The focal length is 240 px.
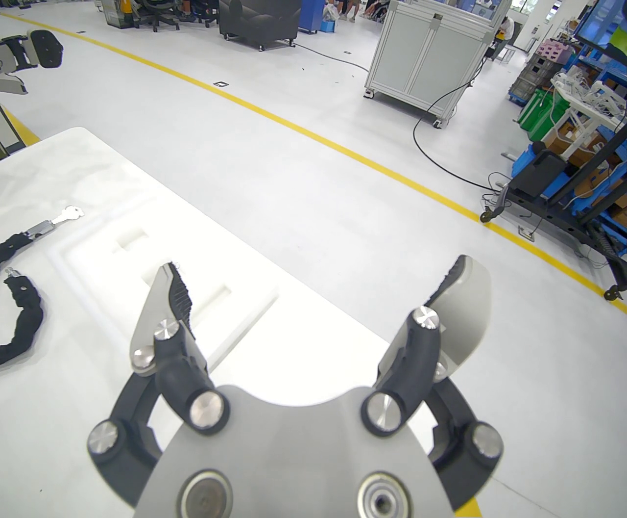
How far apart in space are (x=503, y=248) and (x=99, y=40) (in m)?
4.91

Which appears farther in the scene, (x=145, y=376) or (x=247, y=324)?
(x=247, y=324)

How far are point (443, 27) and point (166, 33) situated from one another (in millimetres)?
3575

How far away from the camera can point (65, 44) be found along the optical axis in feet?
8.37

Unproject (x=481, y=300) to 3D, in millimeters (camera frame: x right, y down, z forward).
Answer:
(63, 17, 79)

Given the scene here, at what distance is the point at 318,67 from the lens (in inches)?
117.09

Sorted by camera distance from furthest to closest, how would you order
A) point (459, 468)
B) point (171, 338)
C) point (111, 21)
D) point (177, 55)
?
1. point (111, 21)
2. point (177, 55)
3. point (171, 338)
4. point (459, 468)

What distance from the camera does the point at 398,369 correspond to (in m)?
0.07

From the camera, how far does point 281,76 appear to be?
258.7 centimetres

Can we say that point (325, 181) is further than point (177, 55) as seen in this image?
No

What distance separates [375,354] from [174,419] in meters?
0.29

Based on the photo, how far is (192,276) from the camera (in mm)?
359

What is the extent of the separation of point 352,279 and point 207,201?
0.88m

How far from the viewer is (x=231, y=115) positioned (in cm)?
189.4

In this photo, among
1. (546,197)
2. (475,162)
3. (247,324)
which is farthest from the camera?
(475,162)

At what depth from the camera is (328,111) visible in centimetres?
221.5

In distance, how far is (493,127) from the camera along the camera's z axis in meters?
2.83

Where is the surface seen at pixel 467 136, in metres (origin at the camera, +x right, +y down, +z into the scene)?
(1.839, -1.288, 2.465)

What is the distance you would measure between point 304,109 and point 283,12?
80.03 inches

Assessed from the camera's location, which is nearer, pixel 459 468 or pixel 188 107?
pixel 459 468

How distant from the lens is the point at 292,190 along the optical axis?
57.17 inches

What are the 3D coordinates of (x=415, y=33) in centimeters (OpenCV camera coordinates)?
(107.6, -207.0, 203.7)

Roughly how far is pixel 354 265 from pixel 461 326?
1.13 meters
